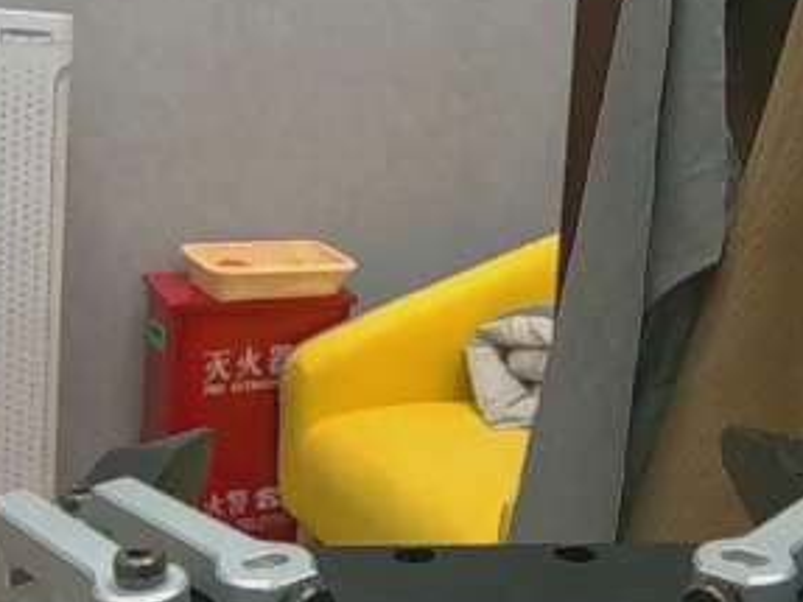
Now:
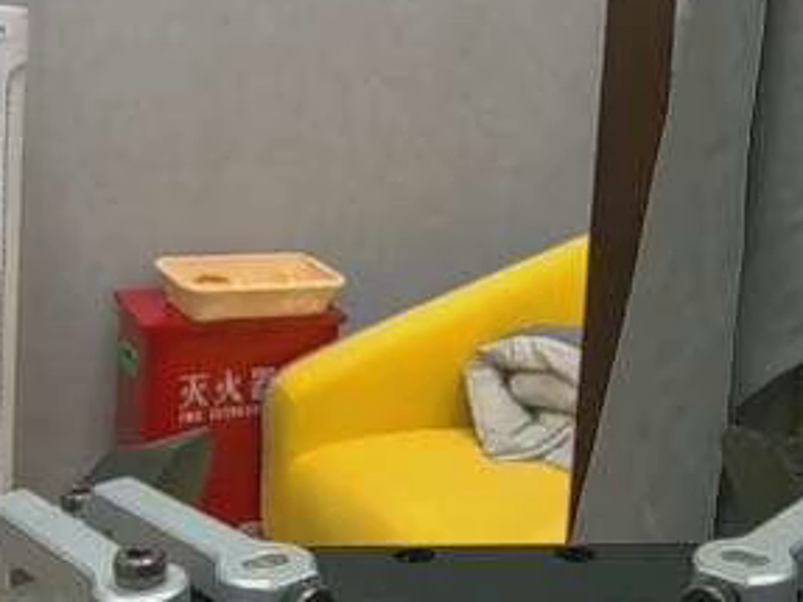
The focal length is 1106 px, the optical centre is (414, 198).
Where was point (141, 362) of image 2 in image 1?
[168, 340]
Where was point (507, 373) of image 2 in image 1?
[506, 350]
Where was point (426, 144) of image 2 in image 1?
[430, 140]
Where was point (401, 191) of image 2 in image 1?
[407, 184]
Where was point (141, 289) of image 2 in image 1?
[168, 272]
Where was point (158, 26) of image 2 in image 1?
[183, 31]
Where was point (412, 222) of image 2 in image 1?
[417, 213]
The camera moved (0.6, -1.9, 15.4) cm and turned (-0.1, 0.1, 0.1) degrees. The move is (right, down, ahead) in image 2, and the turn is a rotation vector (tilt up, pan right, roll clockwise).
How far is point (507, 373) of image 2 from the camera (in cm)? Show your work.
Same point in image 1: (506, 350)
Lens distortion: small
With the camera's turn undone = (506, 350) rotated by (0.1, -0.1, -0.1) degrees = (504, 348)
Disparity in y = 348 - 373 = -25 px
Pixels from centre = 348 - 198 = 150 px
Depth = (focal length * move down - pixels from centre * move ahead) / disparity = (1106 * (-1.9) - 150 * 15.4) / (-25) = (-2101.4 - 2310) / (-25) = -4411.4 / (-25) = 176.5 cm
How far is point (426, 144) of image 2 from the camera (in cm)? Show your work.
Same point in image 1: (430, 140)
Lens distortion: small
With the camera's turn undone = (430, 140) rotated by (0.1, -0.1, -0.1) degrees = (428, 138)
Disparity in y = 138 - 144 = -6 px, too small to triangulate
Depth ≈ 211.6 cm
